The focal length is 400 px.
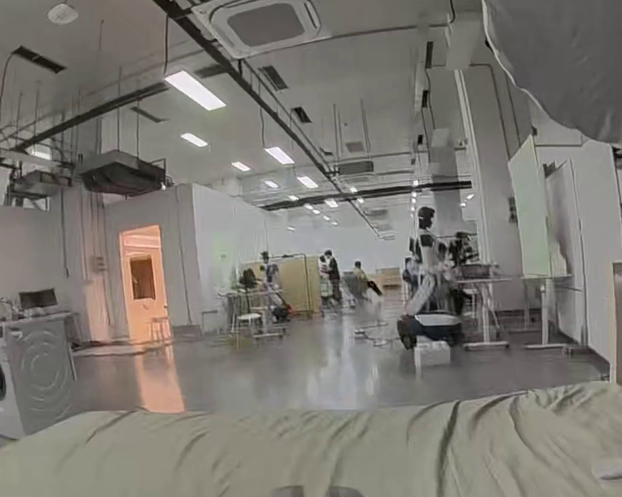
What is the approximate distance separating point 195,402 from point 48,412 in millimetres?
1272

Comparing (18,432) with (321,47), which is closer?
(18,432)

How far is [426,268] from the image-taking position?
427.0 cm

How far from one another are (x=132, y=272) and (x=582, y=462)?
808.5 centimetres

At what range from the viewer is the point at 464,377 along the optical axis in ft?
9.726

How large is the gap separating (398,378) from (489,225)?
3.438 m

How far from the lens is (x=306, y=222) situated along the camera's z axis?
26.246ft

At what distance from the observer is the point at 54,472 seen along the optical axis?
2.634ft

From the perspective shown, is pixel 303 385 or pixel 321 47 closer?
pixel 303 385

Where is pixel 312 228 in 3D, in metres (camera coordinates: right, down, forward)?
(0.027, -0.403, 7.966)

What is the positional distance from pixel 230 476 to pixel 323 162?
7.667 m

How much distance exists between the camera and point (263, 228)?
8261mm

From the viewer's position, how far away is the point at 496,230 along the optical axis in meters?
5.622

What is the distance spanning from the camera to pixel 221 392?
343.0 centimetres

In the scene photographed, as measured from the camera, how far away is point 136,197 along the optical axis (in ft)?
25.355

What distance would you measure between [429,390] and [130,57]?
22.330 ft

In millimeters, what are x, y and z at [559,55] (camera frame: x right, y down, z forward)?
(748, -634, 1022)

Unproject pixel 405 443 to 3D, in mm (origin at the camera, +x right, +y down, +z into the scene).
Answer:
(226, 456, 859)

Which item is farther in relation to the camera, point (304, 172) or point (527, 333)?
point (304, 172)

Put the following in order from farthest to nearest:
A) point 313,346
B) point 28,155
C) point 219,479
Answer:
point 28,155 > point 313,346 > point 219,479

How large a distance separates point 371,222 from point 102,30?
5.845 metres

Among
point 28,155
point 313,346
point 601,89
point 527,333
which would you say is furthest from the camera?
point 28,155

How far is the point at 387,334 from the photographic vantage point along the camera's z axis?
516.4 centimetres
